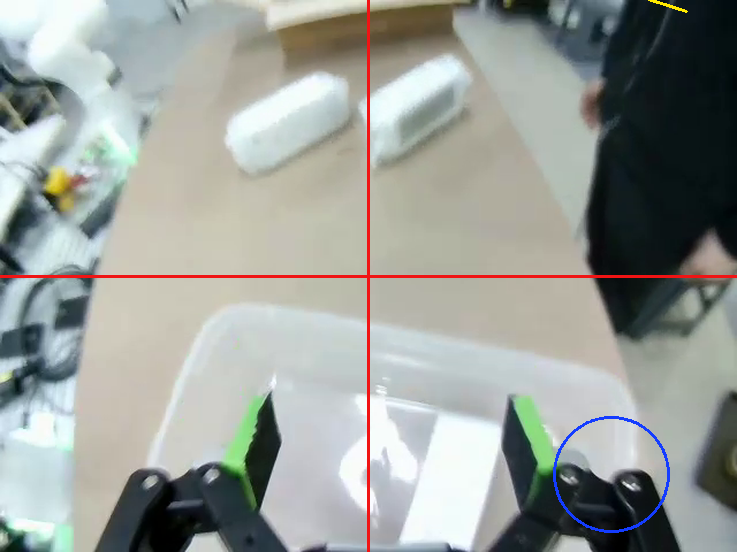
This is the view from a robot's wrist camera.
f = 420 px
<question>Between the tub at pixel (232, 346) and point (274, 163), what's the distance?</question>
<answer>about 28.5 centimetres</answer>
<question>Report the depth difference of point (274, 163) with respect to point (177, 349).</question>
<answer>about 11.0 centimetres</answer>
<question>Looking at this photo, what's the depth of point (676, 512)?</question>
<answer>about 92.5 centimetres</answer>
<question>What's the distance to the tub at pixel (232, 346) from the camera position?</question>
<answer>about 33.6 centimetres</answer>
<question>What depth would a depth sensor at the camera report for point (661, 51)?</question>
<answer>about 37.5 centimetres</answer>
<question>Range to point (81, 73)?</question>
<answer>about 64.6 centimetres</answer>
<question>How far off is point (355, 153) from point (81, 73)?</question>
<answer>about 65.5 centimetres</answer>
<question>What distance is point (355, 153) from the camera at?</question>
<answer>about 53.3 centimetres</answer>
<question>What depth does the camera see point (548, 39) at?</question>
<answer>about 226.5 centimetres</answer>
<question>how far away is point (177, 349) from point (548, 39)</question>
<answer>about 287.6 centimetres</answer>
